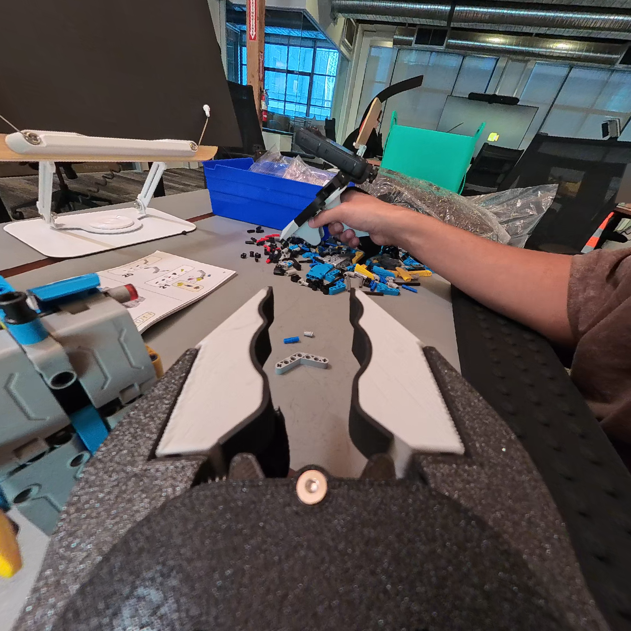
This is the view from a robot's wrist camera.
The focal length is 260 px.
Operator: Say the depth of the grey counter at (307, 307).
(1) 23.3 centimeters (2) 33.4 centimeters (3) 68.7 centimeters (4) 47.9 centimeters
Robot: (2) 33.4 centimeters
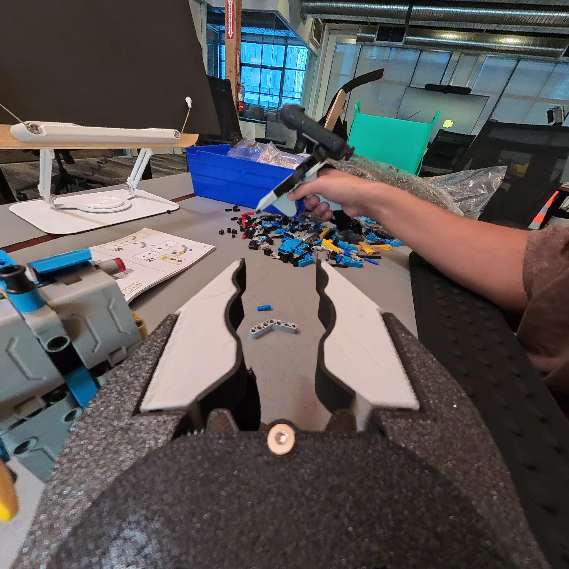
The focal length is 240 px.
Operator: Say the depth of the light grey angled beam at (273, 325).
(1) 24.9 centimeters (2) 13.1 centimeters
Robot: (1) 24.9 centimeters
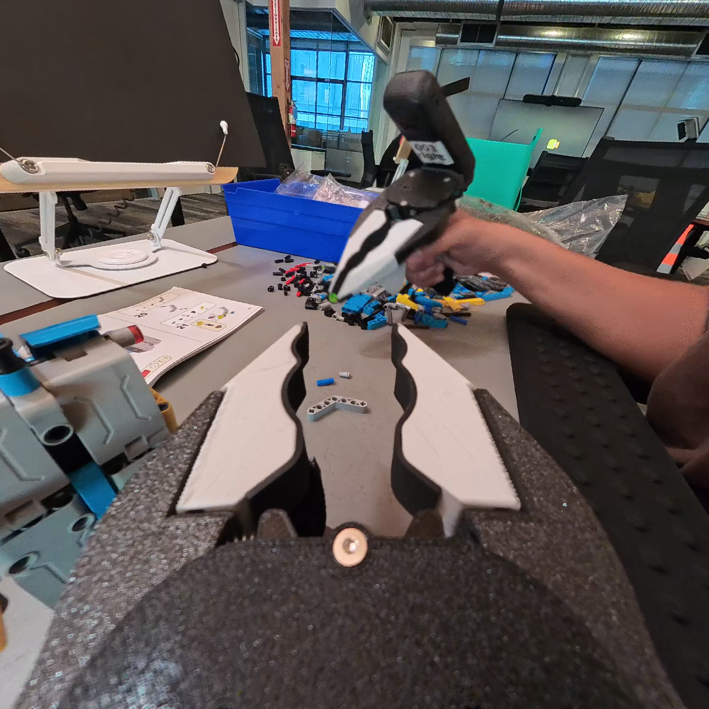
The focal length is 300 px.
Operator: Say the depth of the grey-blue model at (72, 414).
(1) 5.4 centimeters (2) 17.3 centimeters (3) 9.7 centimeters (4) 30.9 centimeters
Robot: (3) 9.7 centimeters
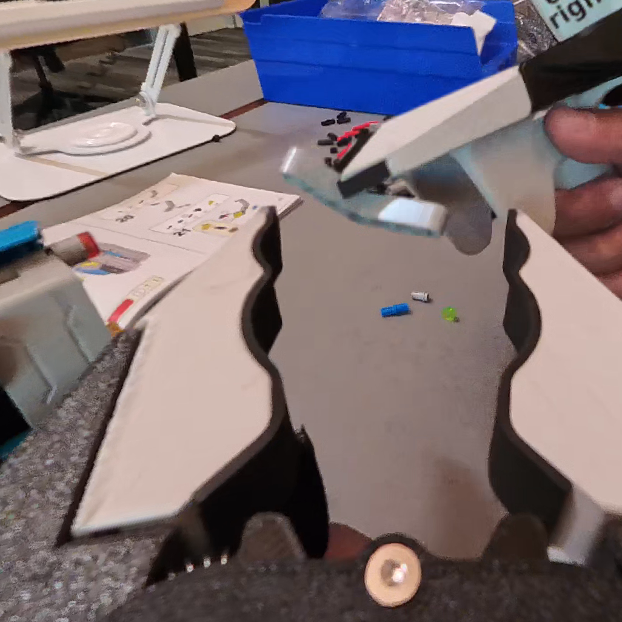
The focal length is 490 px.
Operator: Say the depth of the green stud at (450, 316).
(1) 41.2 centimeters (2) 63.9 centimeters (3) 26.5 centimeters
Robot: (3) 26.5 centimeters
